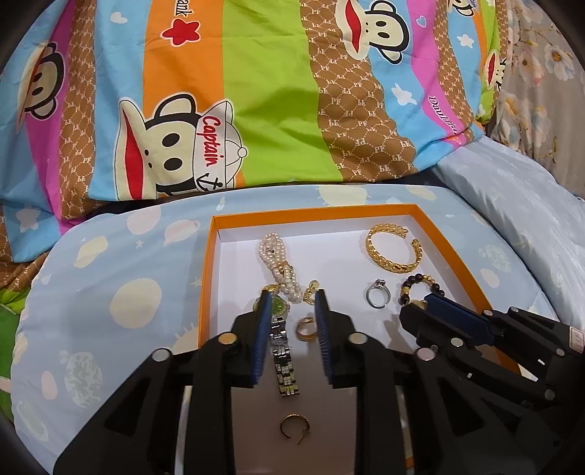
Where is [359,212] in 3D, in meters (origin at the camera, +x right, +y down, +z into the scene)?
(0.064, -0.024, 0.208)

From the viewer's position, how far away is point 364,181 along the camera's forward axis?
353mm

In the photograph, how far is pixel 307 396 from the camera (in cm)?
11.1

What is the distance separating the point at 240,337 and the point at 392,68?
21.25 inches

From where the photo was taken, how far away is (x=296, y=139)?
1.112ft

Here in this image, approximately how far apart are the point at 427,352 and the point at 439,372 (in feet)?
0.035

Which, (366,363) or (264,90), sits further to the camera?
(264,90)

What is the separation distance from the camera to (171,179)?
274 mm

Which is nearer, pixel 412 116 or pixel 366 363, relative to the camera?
pixel 366 363

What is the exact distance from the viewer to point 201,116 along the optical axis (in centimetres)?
28.5

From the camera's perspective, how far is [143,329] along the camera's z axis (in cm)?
13.2

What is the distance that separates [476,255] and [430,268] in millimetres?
88

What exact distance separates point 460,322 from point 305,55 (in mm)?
416

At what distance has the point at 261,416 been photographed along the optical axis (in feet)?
0.328

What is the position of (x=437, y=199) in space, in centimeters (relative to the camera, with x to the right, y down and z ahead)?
(21.9, -5.7, 28.6)

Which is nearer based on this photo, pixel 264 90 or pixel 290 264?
pixel 290 264

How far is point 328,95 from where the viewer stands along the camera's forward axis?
31.1 centimetres
